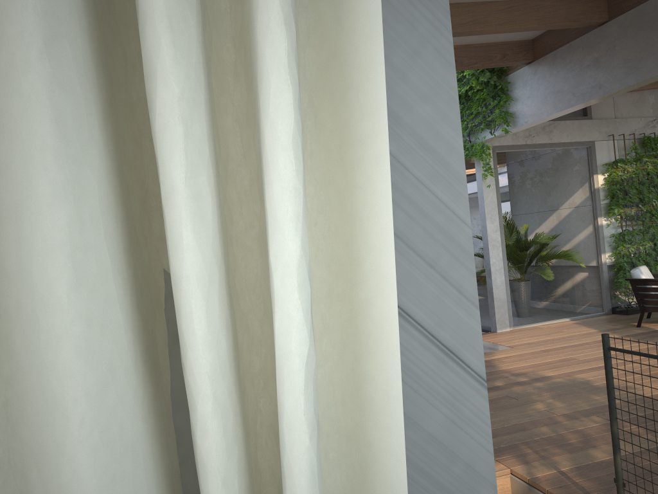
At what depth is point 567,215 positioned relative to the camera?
28.1ft

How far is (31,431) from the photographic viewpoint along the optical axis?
52 cm

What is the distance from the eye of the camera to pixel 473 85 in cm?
730

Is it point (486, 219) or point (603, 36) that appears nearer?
point (603, 36)

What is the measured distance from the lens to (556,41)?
6.42m

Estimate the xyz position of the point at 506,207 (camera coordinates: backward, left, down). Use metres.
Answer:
(-8.26, -2.56, -0.57)

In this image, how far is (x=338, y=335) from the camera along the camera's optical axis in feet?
2.16

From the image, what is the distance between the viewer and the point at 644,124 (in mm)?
8956

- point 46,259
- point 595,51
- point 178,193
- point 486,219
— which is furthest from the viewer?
point 486,219

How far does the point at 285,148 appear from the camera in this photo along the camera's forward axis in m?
0.54

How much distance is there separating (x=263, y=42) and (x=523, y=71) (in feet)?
23.5

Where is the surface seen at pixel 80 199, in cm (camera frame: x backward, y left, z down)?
(-49, 22, -4)

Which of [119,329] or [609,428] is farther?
[609,428]

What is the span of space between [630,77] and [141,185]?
595 centimetres

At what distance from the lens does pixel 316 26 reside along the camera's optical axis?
2.14 feet

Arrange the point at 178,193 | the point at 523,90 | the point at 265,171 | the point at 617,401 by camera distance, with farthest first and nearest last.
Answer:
the point at 523,90, the point at 617,401, the point at 265,171, the point at 178,193

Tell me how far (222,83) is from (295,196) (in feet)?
0.60

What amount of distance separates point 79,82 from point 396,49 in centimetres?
42

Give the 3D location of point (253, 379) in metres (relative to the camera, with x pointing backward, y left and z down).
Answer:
(-0.65, 0.09, 0.15)

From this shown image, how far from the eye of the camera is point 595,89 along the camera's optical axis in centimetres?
592

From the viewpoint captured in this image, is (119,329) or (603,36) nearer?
(119,329)

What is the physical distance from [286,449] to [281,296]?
150mm

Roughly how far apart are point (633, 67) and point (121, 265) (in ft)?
19.8
